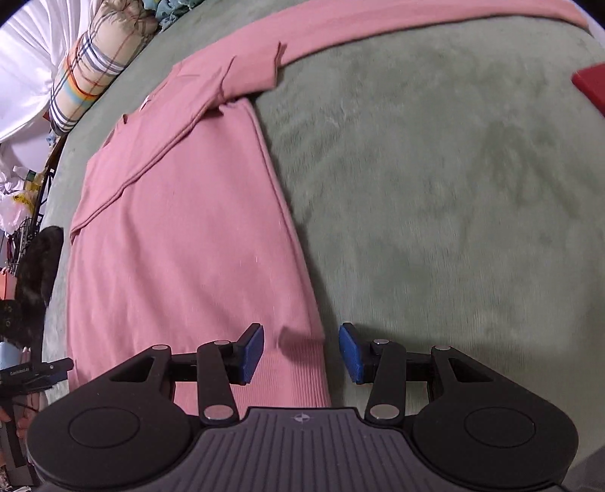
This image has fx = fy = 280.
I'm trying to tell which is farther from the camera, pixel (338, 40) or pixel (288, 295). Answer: Pixel (338, 40).
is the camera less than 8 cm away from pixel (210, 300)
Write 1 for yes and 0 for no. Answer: 0
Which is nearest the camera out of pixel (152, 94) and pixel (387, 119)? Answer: Pixel (387, 119).
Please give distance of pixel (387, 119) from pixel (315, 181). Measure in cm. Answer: 7.4 cm.
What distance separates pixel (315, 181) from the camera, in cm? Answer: 19.8 cm.
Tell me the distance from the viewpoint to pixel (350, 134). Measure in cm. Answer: 19.6 cm.
